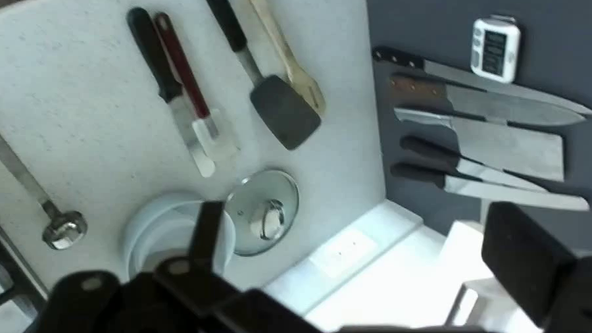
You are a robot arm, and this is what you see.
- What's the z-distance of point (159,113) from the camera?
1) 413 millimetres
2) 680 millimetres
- 2) 680 millimetres
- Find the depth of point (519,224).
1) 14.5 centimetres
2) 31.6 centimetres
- 1) 14.5 centimetres
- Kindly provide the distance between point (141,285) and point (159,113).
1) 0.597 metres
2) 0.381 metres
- 1) 0.597 metres
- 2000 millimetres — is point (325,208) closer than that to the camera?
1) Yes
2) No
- 1) Yes
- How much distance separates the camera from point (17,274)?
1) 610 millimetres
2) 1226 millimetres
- 1) 610 millimetres
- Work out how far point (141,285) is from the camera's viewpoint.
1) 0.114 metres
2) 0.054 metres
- 1) 0.114 metres
